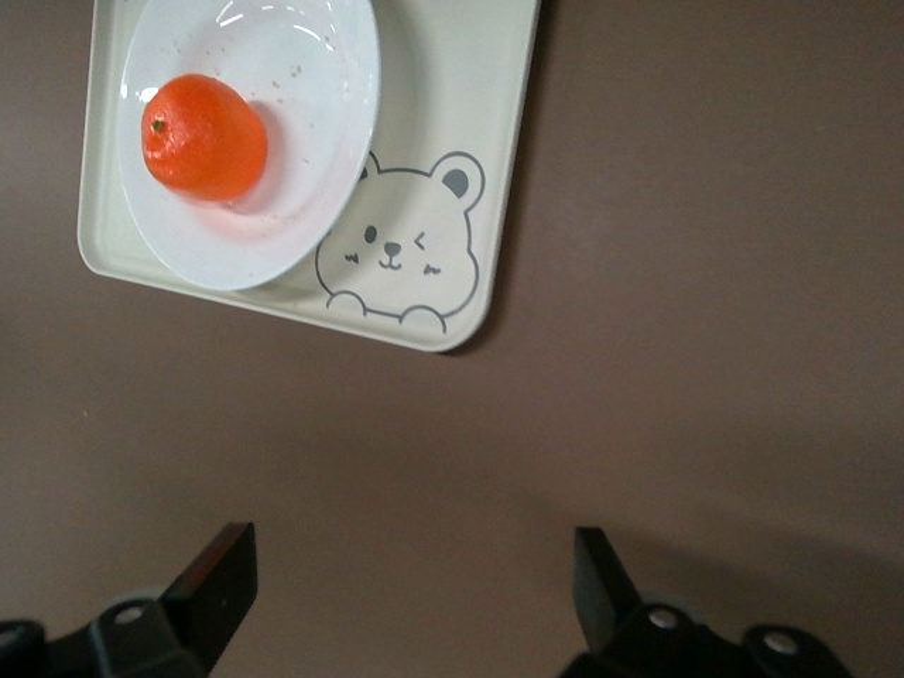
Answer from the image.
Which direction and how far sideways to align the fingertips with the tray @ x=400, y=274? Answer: 20 mm left.
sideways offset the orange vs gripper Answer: 135 mm left.
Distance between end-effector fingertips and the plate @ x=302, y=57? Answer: 315 mm.
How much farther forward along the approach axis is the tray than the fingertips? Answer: 169 mm.
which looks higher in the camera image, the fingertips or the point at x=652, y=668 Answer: The fingertips.
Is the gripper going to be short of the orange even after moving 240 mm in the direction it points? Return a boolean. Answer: False
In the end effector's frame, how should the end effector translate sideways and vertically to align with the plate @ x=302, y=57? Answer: 85 mm left, 218 mm up.
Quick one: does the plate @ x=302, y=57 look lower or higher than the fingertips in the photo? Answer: Higher.
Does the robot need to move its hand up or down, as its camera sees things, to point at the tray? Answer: Up.
